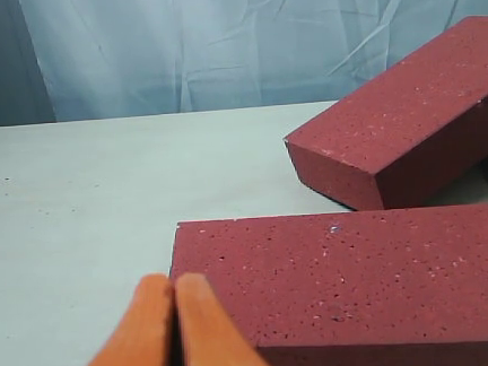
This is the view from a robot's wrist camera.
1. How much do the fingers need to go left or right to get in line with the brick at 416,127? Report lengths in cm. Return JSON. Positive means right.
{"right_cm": 19.0}
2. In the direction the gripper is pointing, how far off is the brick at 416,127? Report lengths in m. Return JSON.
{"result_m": 0.316}
